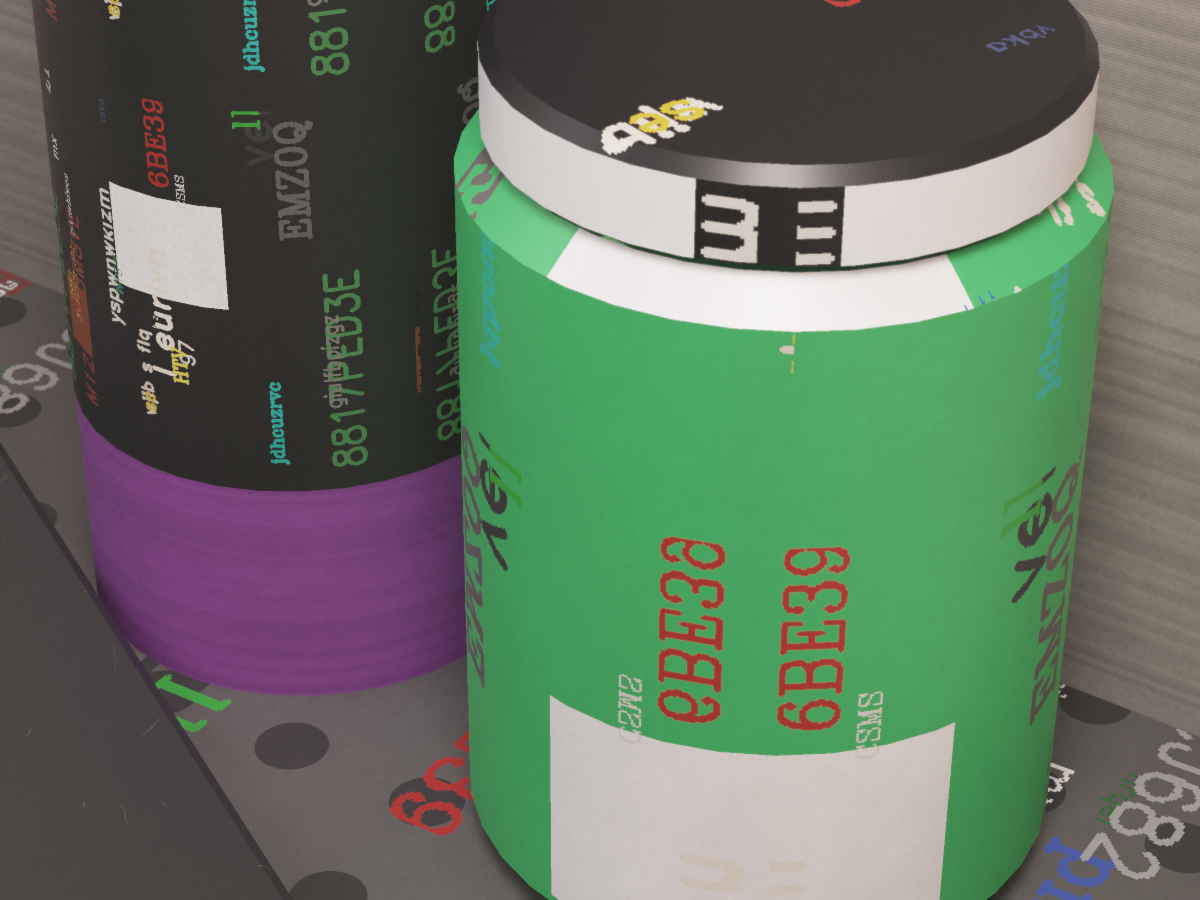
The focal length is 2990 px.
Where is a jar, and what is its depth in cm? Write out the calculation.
Pixel: (773, 437)
Endpoints: (461, 449), (1085, 449)
Size in the image = 1085 - 461 = 624 px
True size ≈ 8.6 cm
Depth = focal length × true size / size in the image = 2990 × 8.6 / 624 = 41.2 cm
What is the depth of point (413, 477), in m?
0.468
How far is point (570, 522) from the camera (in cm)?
39.4
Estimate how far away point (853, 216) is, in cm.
36.2
